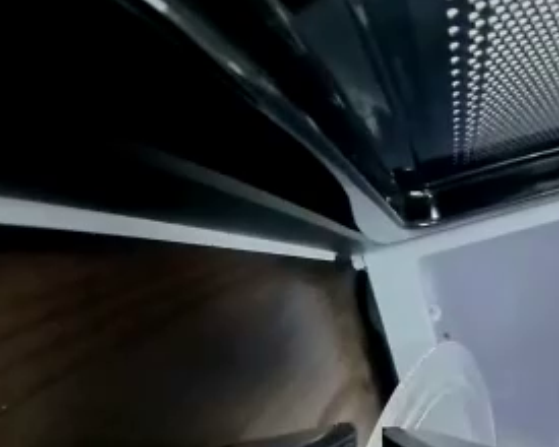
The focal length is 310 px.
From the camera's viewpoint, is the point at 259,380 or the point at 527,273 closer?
the point at 259,380

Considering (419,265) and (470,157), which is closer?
(470,157)

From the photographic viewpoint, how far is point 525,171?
4.07 inches

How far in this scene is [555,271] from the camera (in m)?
0.301

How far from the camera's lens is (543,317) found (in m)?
0.316

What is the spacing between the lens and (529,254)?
333 millimetres

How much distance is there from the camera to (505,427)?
27.2cm

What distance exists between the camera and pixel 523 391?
0.318 metres

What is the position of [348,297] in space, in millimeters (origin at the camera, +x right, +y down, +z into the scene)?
(42, 46, 183)

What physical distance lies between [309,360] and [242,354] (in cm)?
4.5

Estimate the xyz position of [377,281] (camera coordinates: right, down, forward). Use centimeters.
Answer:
(6.2, 3.7, 18.7)

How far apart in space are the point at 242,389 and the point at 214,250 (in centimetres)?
4.7

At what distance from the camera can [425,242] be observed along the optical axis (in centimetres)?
16.9

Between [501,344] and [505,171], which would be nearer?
[505,171]

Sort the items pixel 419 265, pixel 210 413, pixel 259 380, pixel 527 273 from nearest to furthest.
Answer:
pixel 210 413 → pixel 259 380 → pixel 419 265 → pixel 527 273

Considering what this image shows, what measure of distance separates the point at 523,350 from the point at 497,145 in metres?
0.424

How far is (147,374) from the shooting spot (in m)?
0.072

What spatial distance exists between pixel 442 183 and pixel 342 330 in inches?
3.93

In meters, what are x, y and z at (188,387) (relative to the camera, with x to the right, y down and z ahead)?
(-0.027, 0.044, 0.080)

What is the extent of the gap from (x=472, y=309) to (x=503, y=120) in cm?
40.1

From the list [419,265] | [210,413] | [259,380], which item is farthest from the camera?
[419,265]

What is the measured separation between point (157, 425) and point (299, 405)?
67mm

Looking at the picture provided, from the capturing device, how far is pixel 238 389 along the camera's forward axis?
94 millimetres
